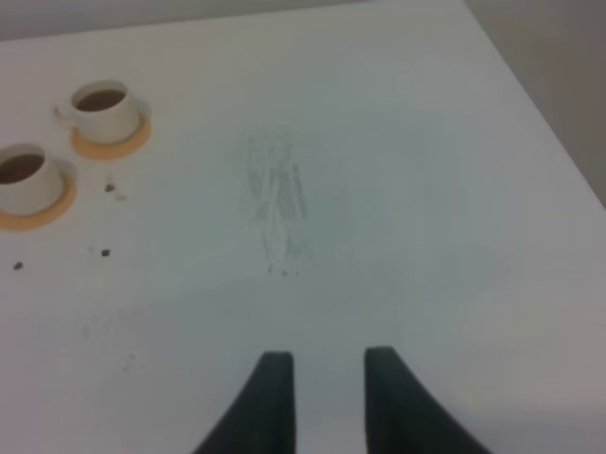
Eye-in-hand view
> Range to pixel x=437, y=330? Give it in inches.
15.4 in
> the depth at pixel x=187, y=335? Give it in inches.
15.6 in
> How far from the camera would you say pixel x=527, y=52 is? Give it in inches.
27.9 in
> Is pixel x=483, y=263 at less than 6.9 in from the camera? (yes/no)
No
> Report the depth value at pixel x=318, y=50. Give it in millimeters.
625 mm
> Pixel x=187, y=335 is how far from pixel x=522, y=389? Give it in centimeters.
22.2 cm
